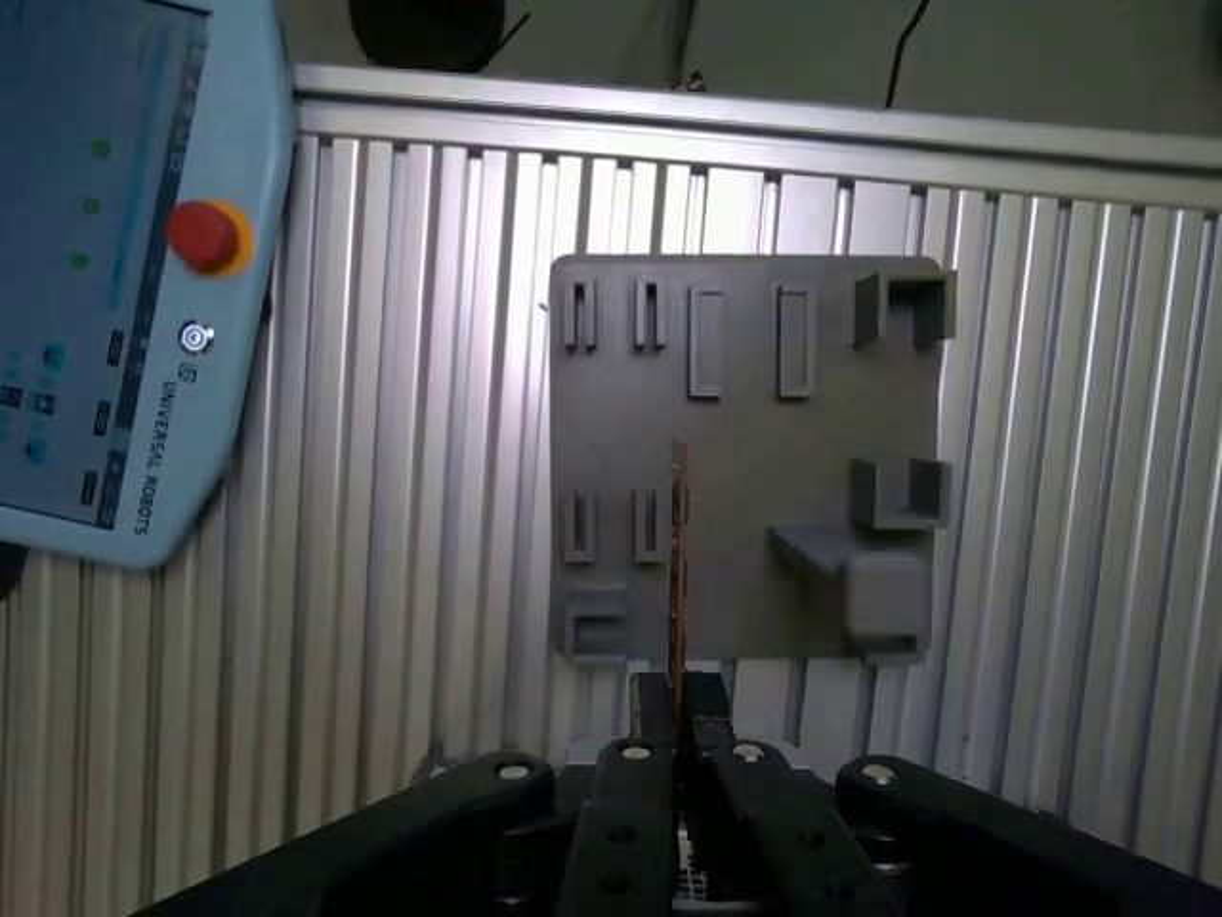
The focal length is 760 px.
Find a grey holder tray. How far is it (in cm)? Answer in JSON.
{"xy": [795, 367], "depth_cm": 39.3}
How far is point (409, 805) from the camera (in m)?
0.100
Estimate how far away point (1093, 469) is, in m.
0.412
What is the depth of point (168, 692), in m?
0.415
